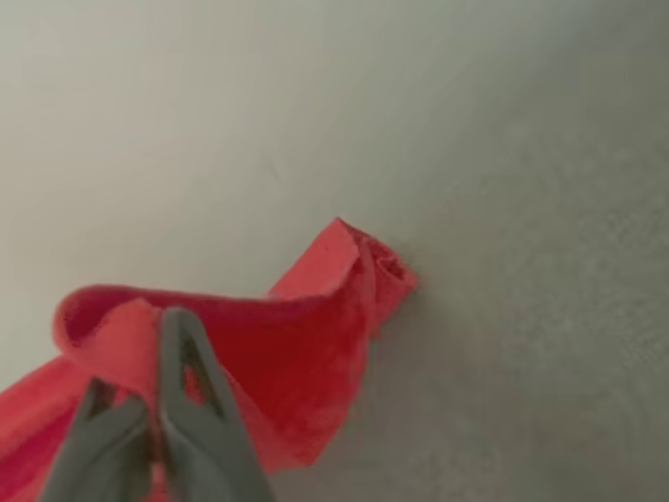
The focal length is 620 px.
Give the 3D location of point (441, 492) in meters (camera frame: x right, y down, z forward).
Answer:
(0.035, 0.082, 0.219)

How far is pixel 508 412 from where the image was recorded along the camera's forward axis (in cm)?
22.3

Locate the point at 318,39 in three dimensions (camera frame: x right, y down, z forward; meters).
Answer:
(-0.008, -0.103, 0.308)

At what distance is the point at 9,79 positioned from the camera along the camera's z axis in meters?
0.28

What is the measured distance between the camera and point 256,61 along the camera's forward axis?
308 millimetres

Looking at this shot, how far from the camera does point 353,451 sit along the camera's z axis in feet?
0.81

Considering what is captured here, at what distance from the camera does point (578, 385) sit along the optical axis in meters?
0.22

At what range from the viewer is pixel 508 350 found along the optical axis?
236 millimetres

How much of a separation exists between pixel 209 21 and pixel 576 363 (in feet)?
0.69

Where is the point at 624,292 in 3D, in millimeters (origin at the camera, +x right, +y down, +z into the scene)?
(91, 14, 225)

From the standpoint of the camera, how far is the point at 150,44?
0.944ft

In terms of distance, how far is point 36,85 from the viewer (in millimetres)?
285

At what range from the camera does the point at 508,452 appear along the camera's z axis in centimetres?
21.5
